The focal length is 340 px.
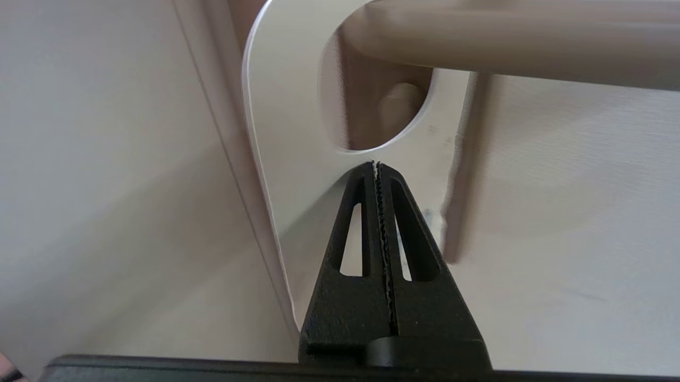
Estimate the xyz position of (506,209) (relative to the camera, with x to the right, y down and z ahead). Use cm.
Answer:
(10.0, 1.1, 19.9)

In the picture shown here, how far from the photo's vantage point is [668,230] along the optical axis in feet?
0.531

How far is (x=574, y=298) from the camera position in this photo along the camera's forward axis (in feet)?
0.700

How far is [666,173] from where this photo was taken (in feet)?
0.489

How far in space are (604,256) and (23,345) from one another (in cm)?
63.4

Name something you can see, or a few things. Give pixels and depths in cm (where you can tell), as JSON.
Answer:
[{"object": "sign", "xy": [287, 132]}, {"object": "beige door handle", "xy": [505, 37]}, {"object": "pale door", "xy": [558, 238], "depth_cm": 19.5}]

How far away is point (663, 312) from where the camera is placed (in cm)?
18.8

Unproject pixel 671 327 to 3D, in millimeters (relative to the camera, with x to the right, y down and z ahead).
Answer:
(191, 77, 192)

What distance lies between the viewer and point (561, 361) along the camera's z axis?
0.252 meters

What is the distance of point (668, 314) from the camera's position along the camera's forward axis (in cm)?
18.8

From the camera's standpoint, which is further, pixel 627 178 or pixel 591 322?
pixel 591 322

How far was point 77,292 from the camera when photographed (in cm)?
47.8

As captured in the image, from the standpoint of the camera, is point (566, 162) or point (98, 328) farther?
point (98, 328)

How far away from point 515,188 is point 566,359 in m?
0.157

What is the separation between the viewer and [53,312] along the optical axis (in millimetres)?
462

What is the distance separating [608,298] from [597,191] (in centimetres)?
7.9

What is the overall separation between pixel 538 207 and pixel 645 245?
52 mm

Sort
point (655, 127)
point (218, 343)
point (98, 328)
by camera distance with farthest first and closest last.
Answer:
point (218, 343) → point (98, 328) → point (655, 127)
